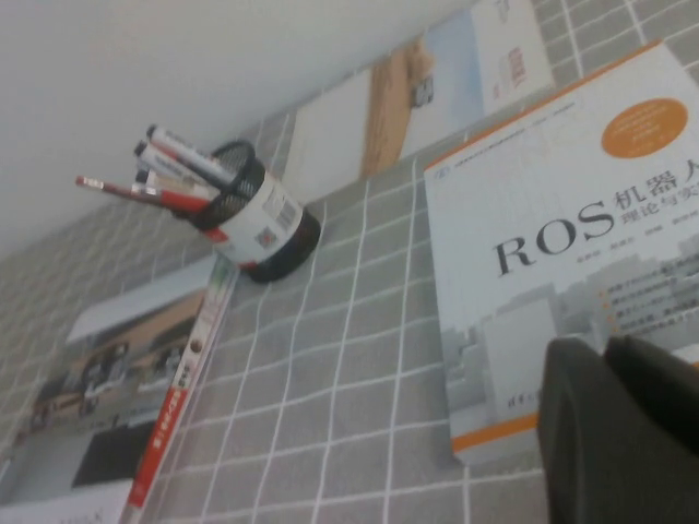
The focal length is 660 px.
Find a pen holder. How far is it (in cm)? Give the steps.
Position in the image: (256, 224)
Endpoints: (219, 250), (280, 183)
Span in pixels = sqrt((280 - 219)**2 + (250 - 183)**2) = 91 px
Real span ~ 7.6 cm
Depth = focal length * real span / span in pixels = 660 * 7.6 / 91 = 55.1 cm
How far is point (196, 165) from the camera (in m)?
0.562
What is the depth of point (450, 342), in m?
0.384
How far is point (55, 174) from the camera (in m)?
0.975
